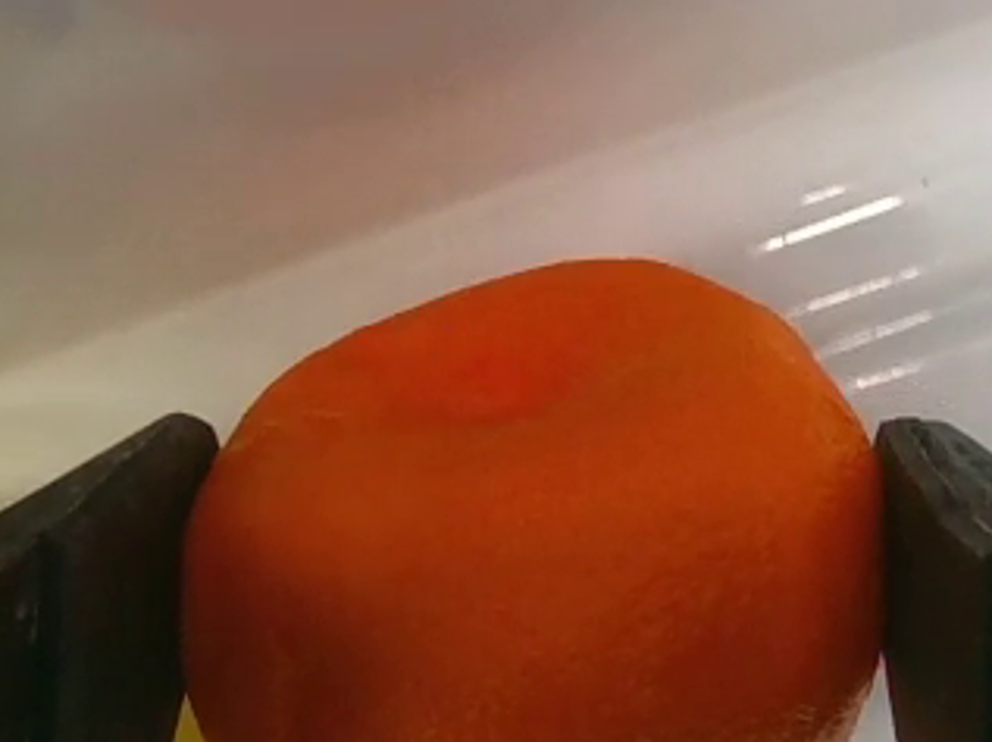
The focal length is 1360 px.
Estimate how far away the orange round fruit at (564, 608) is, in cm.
12.3
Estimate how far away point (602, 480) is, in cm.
11.6
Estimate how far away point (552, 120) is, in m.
0.176
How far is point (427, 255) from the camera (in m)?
0.185
